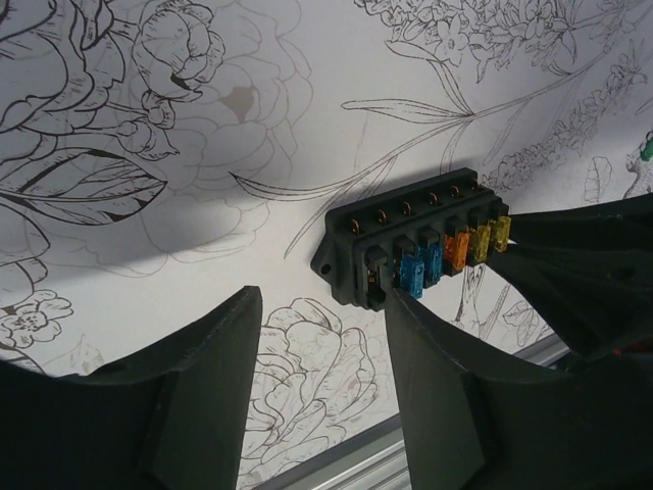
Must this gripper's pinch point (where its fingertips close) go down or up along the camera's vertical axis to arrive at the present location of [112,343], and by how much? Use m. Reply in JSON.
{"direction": "down", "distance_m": 0.022}

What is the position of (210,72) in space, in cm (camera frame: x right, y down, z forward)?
(-4.1, -6.1, 14.1)

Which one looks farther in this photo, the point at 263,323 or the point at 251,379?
the point at 263,323

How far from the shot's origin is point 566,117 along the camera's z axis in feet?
0.839

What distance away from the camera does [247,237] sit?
17.4 centimetres

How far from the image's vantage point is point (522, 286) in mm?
230

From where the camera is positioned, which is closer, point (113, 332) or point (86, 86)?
point (86, 86)

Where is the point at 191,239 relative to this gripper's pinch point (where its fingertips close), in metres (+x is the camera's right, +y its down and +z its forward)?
(-0.049, -0.021, 0.012)

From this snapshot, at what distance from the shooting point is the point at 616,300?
19.2 centimetres

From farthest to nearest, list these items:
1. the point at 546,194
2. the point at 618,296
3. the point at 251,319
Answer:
the point at 546,194 → the point at 618,296 → the point at 251,319

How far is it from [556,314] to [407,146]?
0.127 metres

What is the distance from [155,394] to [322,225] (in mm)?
140

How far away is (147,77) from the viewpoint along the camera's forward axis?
132mm

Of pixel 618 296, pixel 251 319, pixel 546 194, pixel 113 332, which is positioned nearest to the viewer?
pixel 251 319

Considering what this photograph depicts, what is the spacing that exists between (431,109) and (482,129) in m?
0.042

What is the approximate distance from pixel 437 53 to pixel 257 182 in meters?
0.104

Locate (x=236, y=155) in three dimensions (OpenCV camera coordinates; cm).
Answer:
(-3.6, -3.6, 15.7)

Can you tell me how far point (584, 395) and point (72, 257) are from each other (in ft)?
0.513

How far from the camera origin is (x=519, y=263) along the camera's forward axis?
219 millimetres

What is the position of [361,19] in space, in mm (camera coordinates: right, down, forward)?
(14, -92, 161)

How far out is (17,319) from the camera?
141mm

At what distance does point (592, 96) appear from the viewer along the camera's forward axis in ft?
0.855

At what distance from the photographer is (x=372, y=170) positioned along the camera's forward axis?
0.637 ft

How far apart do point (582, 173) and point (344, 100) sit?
0.218 metres

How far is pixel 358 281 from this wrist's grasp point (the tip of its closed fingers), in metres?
0.041

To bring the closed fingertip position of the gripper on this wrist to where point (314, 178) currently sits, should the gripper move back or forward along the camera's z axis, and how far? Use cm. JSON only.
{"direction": "forward", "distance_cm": 3.0}

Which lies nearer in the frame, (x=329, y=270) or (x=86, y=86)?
(x=86, y=86)
